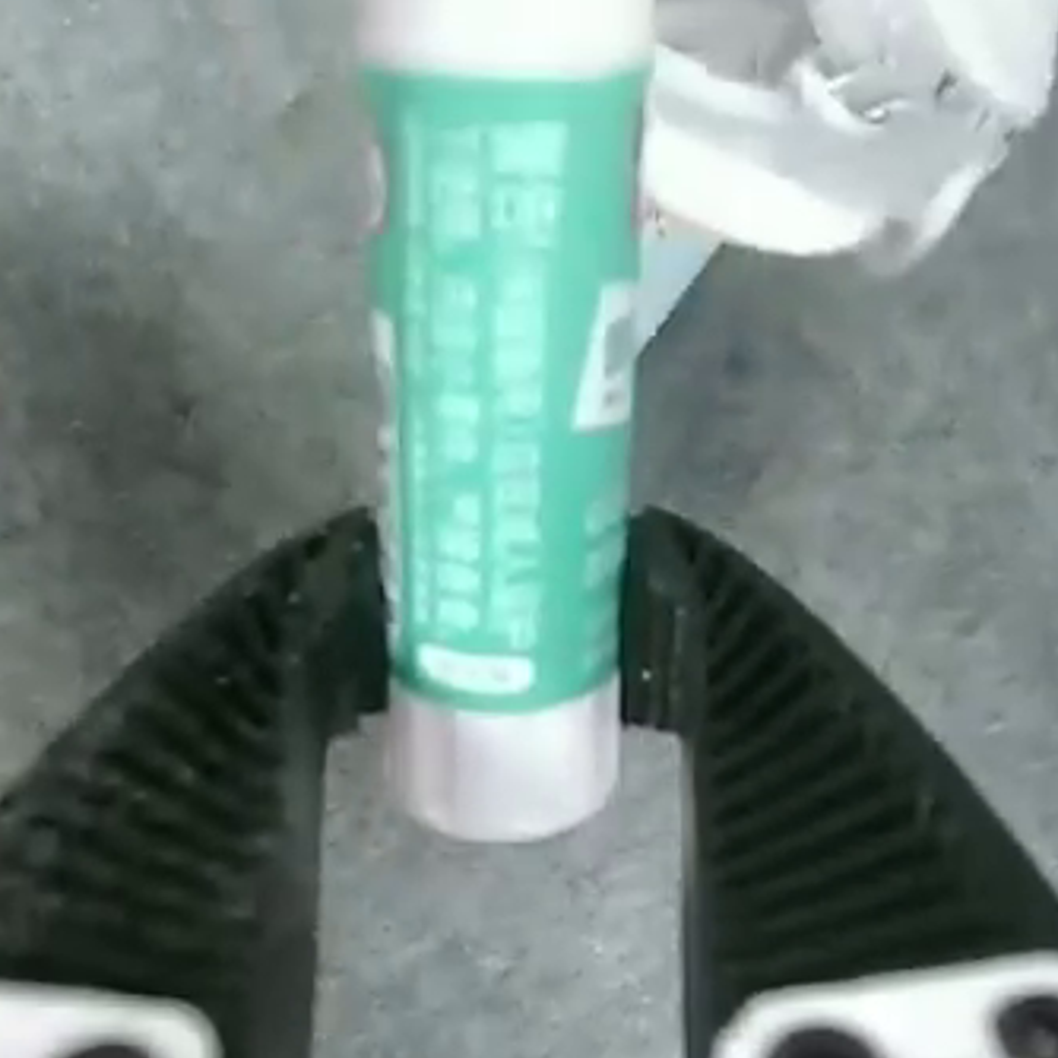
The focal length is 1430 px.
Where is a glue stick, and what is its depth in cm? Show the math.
Location: (514, 232)
Endpoints: (378, 266), (637, 269)
Size in the image = √((637 - 378)² + (269 - 266)²) = 259 px
Real size ≈ 2.1 cm
Depth = focal length · real size / size in the image = 1430 · 2.1 / 259 = 11.6 cm
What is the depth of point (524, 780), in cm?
12.6
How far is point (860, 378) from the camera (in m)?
0.279
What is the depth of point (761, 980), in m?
0.084
